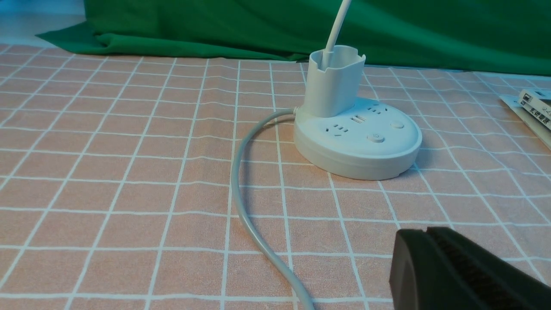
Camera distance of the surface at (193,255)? about 28.5 centimeters
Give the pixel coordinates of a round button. (375,137)
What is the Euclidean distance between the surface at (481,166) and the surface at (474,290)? about 36.6 centimeters
